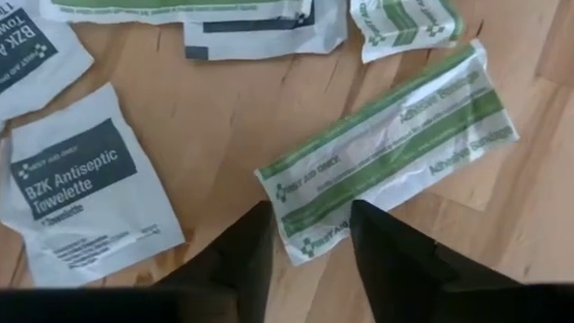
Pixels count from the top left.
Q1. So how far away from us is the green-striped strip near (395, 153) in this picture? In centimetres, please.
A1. 9.6 cm

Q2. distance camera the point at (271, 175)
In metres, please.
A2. 0.097 m

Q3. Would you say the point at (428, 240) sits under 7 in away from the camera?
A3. Yes

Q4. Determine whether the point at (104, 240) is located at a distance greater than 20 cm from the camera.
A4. No

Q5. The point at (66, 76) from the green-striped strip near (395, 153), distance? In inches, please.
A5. 3.8 in

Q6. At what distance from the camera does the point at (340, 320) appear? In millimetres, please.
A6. 101 mm

